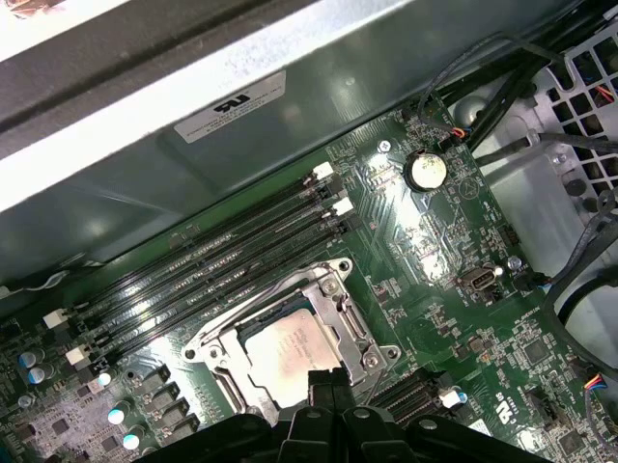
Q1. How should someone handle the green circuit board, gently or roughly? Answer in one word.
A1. Gently

Q2. Estimate how far from the lens the spot at (316, 310) is.
A2. It's about 20.1 centimetres away.

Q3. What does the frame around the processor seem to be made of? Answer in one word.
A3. Metal

Q4. The spot at (338, 289) vs the spot at (271, 97): is the first one farther from the camera? Answer yes or no.
A4. yes

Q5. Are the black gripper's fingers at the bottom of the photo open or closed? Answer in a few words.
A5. They look closed.

Q6. If you measured straight from the spot at (338, 289) to the round coin battery at (426, 171) with a ruler, what would you get?
A6. 8.1 centimetres

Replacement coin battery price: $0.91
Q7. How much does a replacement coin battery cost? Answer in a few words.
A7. $0.91

